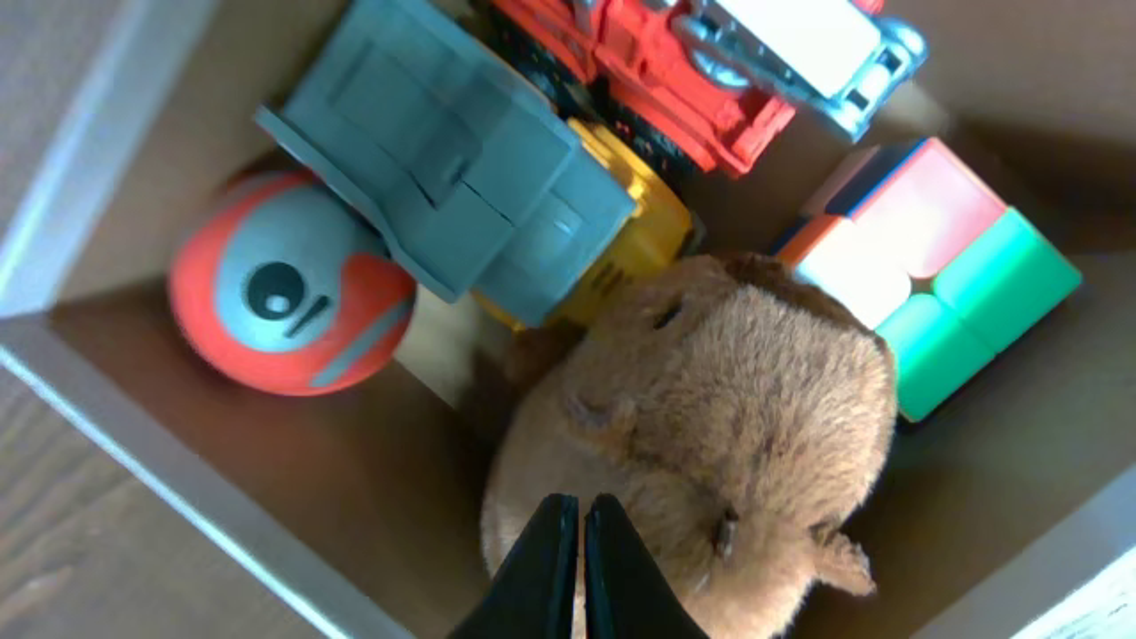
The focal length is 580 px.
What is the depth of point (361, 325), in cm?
14.0
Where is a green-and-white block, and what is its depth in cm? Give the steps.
Position in the image: (1007, 277)
Endpoints: (965, 322), (1046, 242)
Span in pixels = √((1046 - 965)² + (322 - 242)²) = 114 px
Physical span ≈ 2.6 cm
Distance from the camera = focal length × physical span / span in pixels = 580 × 2.6 / 114 = 13.2 cm
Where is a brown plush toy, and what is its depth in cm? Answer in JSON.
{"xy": [707, 410], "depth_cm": 10.9}
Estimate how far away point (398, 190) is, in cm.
13.1
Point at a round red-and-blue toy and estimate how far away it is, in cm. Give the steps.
Position in the image: (290, 286)
Endpoints: (210, 222), (374, 372)
Span in pixels = √((374 - 210)² + (372 - 222)²) = 222 px
Physical span ≈ 5.1 cm
Distance from the camera = focal length × physical span / span in pixels = 580 × 5.1 / 222 = 13.3 cm
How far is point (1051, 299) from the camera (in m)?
0.14
